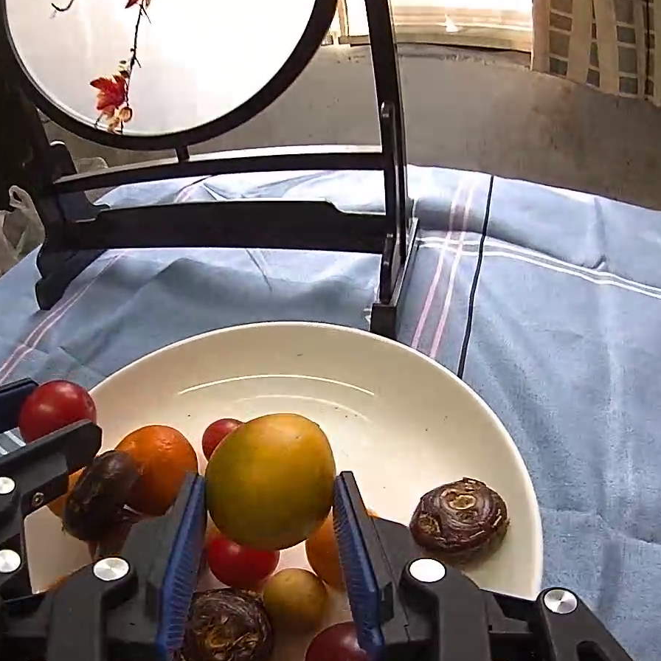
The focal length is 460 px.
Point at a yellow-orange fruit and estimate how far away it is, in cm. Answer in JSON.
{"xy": [270, 480], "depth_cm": 11.2}
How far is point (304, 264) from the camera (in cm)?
38.9
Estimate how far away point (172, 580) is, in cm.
7.7
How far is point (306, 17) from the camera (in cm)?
23.6
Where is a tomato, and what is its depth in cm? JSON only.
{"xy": [56, 410], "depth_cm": 14.8}
